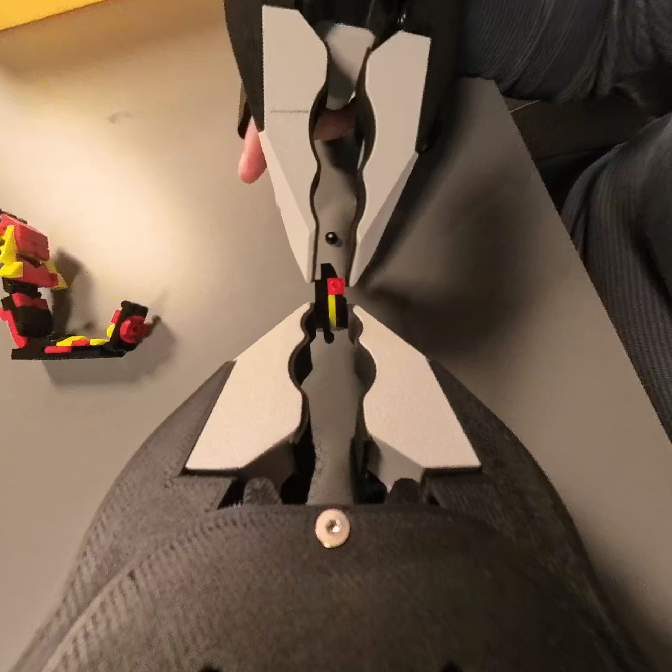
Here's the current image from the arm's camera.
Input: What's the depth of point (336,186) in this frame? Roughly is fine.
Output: About 20 cm from the camera.
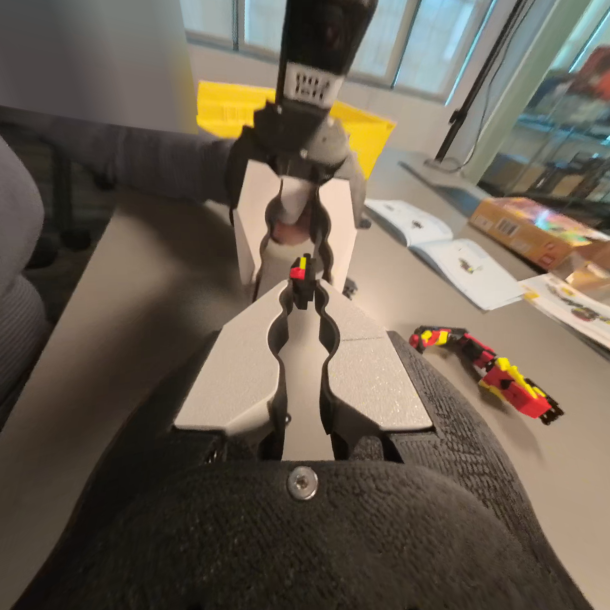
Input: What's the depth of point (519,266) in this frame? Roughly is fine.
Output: About 40 cm from the camera.
